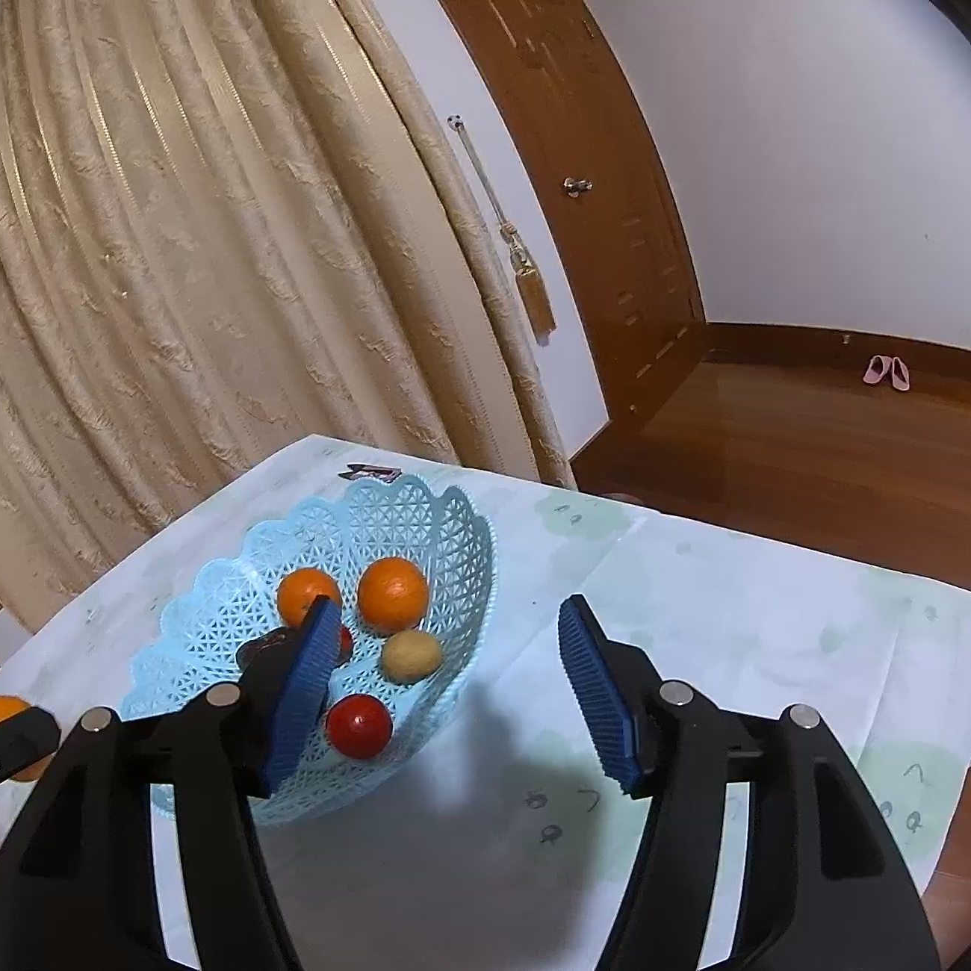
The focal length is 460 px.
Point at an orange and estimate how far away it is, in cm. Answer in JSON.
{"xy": [394, 591], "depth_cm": 21.8}
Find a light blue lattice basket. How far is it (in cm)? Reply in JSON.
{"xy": [228, 608], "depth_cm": 26.5}
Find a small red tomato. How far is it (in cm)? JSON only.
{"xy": [357, 723], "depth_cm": 16.5}
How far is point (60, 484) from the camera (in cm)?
57.1
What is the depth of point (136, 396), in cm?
66.6
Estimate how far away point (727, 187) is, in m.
1.43
